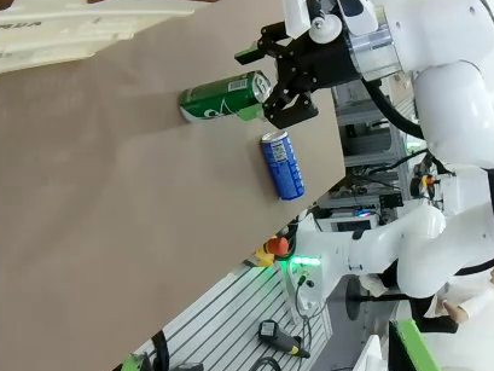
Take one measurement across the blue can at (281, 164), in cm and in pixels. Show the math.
Real size ≈ 13.4 cm
Endpoints: (272, 133), (293, 199)
Size in the image = √((293 - 272)² + (199 - 133)²) = 69 px
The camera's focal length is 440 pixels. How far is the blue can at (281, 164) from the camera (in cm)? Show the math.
Depth = focal length · real size / size in the image = 440 · 13.4 / 69 = 85.4 cm
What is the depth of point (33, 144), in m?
0.42
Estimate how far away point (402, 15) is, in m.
0.45
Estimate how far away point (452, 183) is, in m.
2.78
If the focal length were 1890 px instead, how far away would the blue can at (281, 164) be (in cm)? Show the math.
Depth = focal length · real size / size in the image = 1890 · 13.4 / 69 = 367.0 cm
